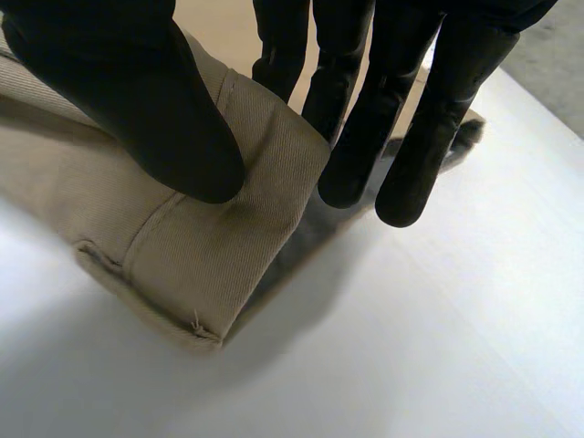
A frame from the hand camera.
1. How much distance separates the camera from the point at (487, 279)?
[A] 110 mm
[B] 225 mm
[B]
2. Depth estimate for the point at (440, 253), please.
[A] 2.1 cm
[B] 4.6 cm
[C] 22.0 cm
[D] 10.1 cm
[C]
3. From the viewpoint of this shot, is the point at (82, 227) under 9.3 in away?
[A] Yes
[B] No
[A]
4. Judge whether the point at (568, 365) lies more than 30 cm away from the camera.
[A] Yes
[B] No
[B]
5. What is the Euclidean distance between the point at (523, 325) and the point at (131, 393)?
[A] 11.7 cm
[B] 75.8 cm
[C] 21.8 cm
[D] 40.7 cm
[C]
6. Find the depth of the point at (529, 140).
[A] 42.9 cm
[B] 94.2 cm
[A]
